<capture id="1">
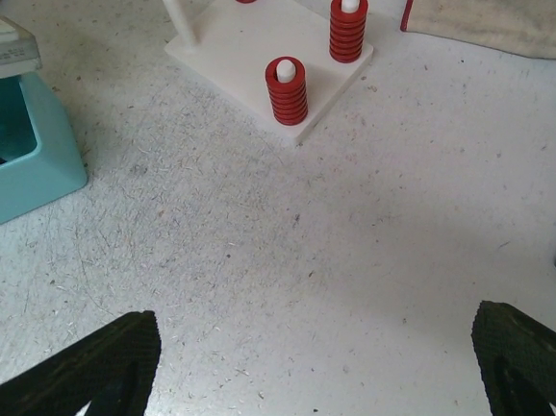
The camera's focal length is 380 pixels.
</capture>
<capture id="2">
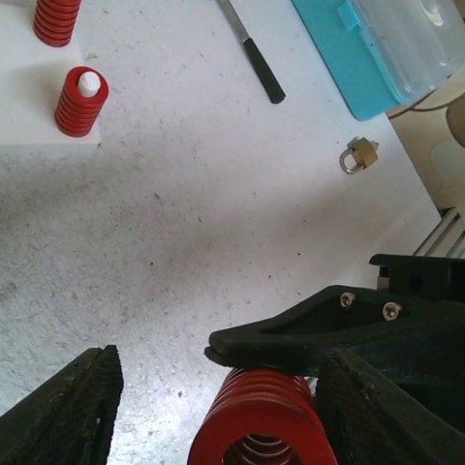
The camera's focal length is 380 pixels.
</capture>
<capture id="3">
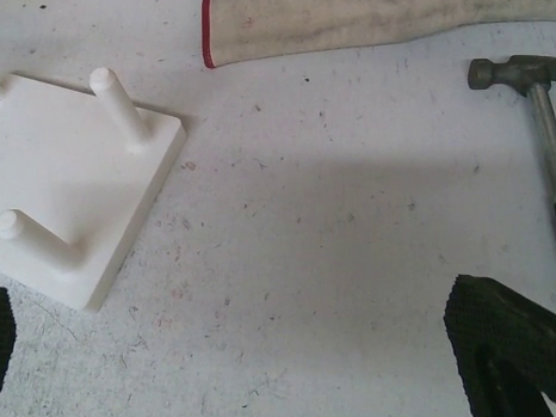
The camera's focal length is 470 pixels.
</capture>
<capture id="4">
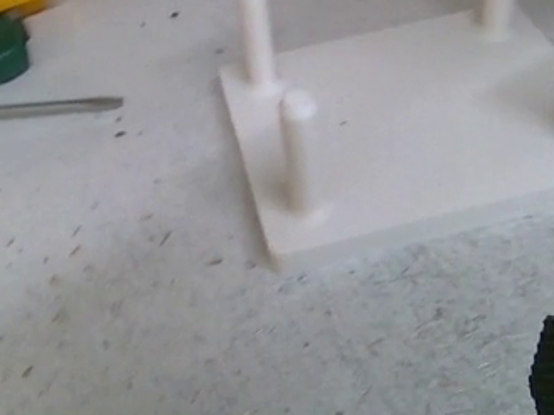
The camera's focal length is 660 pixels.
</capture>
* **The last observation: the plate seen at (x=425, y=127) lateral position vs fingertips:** Right by 8.3 centimeters.
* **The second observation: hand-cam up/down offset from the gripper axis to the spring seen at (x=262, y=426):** Down by 0.7 centimeters.
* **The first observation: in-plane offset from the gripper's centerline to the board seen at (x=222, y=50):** Left by 8.3 centimeters and up by 3.8 centimeters.
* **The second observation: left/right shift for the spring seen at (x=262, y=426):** Right by 0.9 centimeters.
